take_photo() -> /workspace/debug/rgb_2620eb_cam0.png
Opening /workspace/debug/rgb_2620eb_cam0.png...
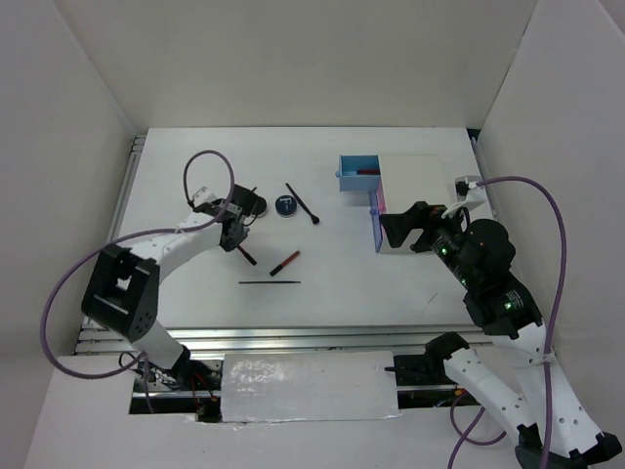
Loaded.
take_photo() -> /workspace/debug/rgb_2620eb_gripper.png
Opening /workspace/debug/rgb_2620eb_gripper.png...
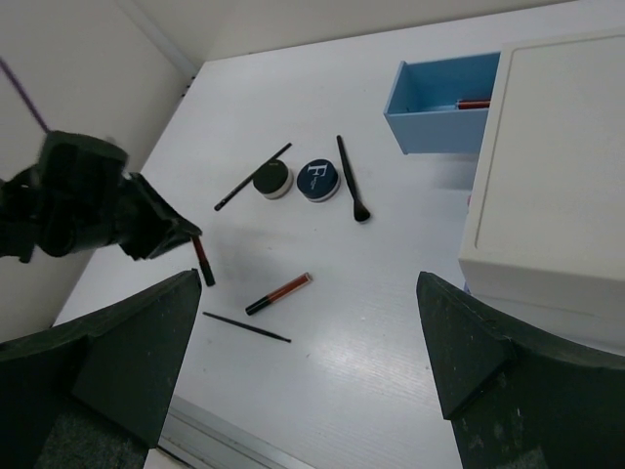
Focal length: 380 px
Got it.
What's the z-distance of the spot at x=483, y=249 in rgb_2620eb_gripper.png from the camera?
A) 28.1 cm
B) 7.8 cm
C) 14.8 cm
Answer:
A
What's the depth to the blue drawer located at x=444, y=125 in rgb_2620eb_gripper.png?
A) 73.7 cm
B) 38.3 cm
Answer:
B
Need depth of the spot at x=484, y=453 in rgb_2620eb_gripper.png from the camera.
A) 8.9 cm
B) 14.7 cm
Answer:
A
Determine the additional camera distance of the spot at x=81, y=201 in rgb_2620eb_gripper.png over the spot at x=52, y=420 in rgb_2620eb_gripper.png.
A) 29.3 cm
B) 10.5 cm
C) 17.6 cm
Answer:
A
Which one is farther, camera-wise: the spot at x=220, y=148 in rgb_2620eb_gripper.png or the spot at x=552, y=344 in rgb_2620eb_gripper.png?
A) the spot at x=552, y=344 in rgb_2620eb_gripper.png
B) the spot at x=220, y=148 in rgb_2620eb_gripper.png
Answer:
B
